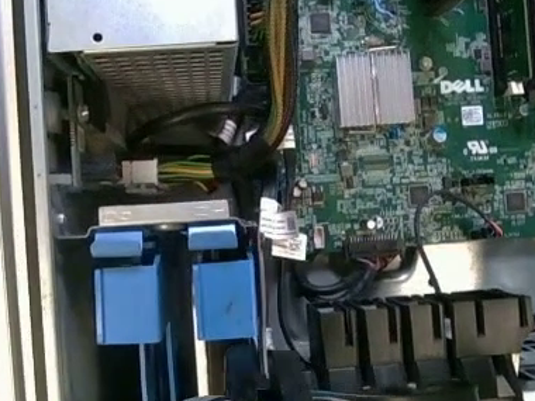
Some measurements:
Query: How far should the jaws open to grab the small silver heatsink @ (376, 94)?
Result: approx. 1.7 inches
